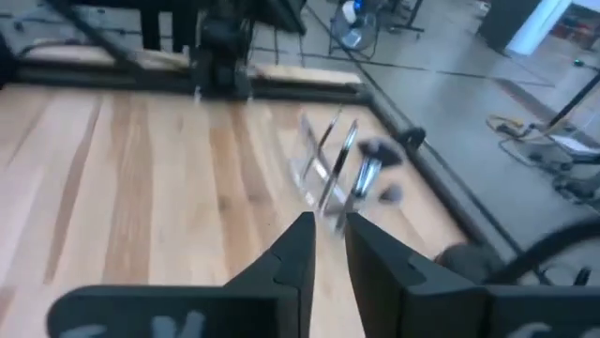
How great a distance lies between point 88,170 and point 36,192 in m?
0.064

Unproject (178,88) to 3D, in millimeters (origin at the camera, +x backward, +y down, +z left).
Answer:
(-598, -160, 242)

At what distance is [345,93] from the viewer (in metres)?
0.765

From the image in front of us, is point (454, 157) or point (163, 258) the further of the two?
point (454, 157)

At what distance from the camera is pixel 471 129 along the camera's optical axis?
276.6cm

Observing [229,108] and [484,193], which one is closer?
[229,108]

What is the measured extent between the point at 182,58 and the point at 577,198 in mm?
2987

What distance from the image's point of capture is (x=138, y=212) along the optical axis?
15.66 inches

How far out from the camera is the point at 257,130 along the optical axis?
0.589m

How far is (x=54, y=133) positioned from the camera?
1.498ft

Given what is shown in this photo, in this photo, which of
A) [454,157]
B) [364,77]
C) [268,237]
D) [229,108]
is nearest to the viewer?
[268,237]

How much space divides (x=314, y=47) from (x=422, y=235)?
119.92 inches

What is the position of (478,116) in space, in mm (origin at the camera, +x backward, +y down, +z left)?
(-3005, -525, -1762)

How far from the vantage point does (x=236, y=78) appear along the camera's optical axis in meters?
0.647

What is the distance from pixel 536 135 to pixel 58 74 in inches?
142.77

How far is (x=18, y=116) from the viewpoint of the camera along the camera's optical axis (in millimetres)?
463

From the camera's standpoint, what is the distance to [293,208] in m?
0.470

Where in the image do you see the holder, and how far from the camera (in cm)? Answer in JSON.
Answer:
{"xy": [322, 174], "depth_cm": 53.8}
